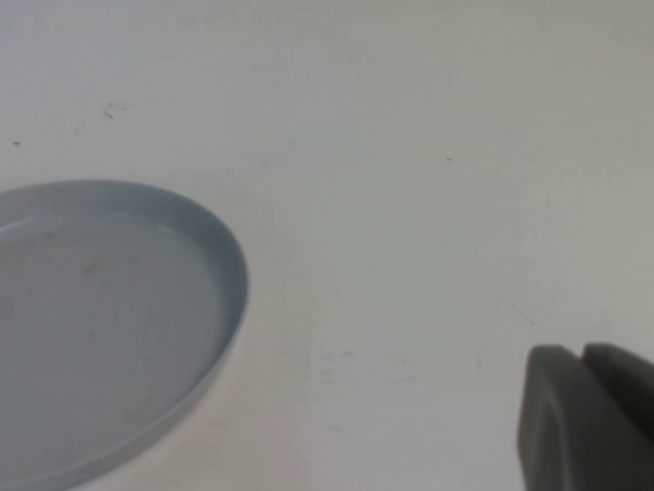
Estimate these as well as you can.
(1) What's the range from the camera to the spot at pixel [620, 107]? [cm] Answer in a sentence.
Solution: Along the camera's viewing axis, the spot at pixel [620, 107] is 45 centimeters out.
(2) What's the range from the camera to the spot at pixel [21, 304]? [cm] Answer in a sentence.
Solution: Along the camera's viewing axis, the spot at pixel [21, 304] is 32 centimeters out.
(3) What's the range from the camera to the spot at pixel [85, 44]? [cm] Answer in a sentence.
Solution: Along the camera's viewing axis, the spot at pixel [85, 44] is 53 centimeters out.
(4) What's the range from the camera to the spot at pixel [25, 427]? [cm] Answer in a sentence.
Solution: Along the camera's viewing axis, the spot at pixel [25, 427] is 27 centimeters out.
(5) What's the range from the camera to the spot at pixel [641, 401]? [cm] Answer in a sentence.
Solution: Along the camera's viewing axis, the spot at pixel [641, 401] is 10 centimeters out.
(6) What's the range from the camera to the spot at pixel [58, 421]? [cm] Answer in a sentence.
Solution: Along the camera's viewing axis, the spot at pixel [58, 421] is 27 centimeters out.
